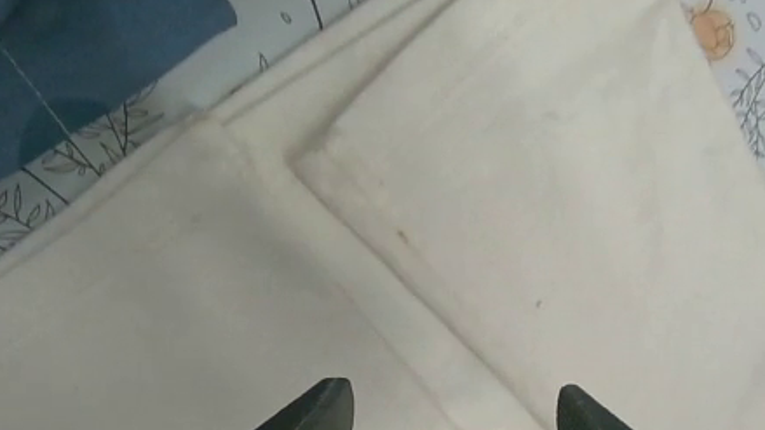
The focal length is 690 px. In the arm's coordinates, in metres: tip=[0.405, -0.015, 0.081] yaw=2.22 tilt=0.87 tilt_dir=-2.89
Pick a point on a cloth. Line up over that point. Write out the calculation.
Cloth: at (548, 169)
Where the gripper would land: (367, 358)
Error right in the picture: about 0.059 m
Error up in the picture: about 0.057 m
Picture right, in the arm's axes = (cos(yaw), sin(yaw)) = (cos(2.22), sin(2.22)) = (-0.605, 0.797)
Picture up, in the arm's axes = (-sin(yaw), cos(yaw)) = (-0.797, -0.605)
Move = error right * picture right + error up * picture up = 0.059 * (-0.605, 0.797) + 0.057 * (-0.797, -0.605) = (-0.081, 0.013) m
Target = tip + move = (0.405, -0.015) + (-0.081, 0.013) = (0.324, -0.002) m
Distance to move = sqrt((-0.081)^2 + 0.013^2) = 0.082 m
Already lined up (within 0.02 m)? 0.082 >= 0.02, so no
